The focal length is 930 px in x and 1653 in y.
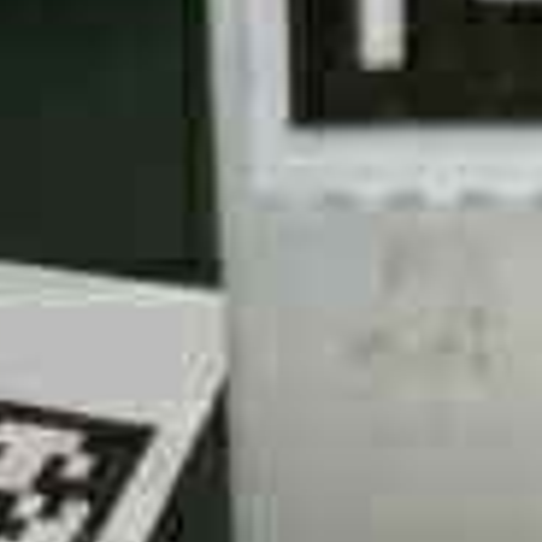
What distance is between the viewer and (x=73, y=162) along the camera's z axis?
37.7 centimetres

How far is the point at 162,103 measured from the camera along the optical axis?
414mm

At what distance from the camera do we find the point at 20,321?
29.5 centimetres

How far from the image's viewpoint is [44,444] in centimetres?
25.2

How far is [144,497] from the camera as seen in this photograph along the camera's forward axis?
0.768ft

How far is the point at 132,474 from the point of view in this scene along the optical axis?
24.0cm

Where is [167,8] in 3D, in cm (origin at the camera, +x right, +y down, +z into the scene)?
(-5.5, -7.9, 50.6)

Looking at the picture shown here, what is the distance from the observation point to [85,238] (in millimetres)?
331

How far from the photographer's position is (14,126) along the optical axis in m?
0.406

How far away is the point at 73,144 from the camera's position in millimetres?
389
